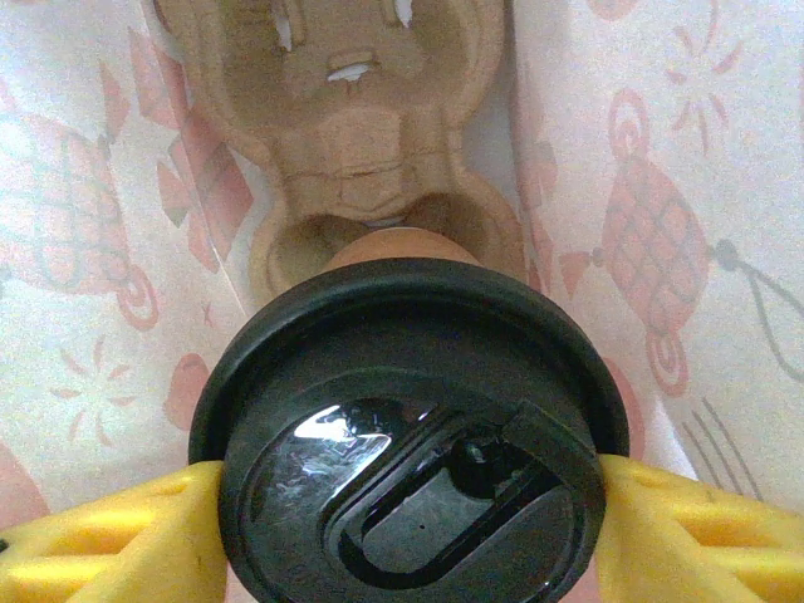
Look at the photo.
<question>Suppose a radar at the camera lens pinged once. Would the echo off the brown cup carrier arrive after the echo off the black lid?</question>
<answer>yes</answer>
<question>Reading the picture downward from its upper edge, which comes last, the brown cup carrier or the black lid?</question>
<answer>the black lid</answer>
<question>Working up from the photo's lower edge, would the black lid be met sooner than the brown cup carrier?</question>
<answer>yes</answer>
